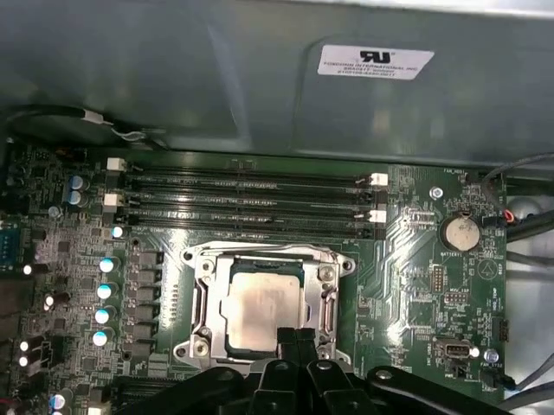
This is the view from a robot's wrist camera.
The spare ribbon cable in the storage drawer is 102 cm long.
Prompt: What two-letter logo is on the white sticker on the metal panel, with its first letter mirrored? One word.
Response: RU

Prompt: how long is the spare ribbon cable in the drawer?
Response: 102 cm

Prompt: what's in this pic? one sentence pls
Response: A green computer motherboard with a processor in its socket, sitting in a metal case, with a black gripper at the bottom edge.

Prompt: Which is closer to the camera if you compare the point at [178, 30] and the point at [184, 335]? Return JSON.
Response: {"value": "point at [178, 30]"}

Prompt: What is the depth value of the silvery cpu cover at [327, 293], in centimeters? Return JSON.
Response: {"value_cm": 19.6}

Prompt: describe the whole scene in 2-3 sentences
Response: A wrist or gripper camera looks down at a green circuit board inside a grey metal chassis. A silvery processor sits in a metal frame near the middle, with dark memory slots above it and a round coin battery to the right. Dark cables run in from the sides, and black gripper fingers show at the bottom.

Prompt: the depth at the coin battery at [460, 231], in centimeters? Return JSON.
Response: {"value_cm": 19.9}

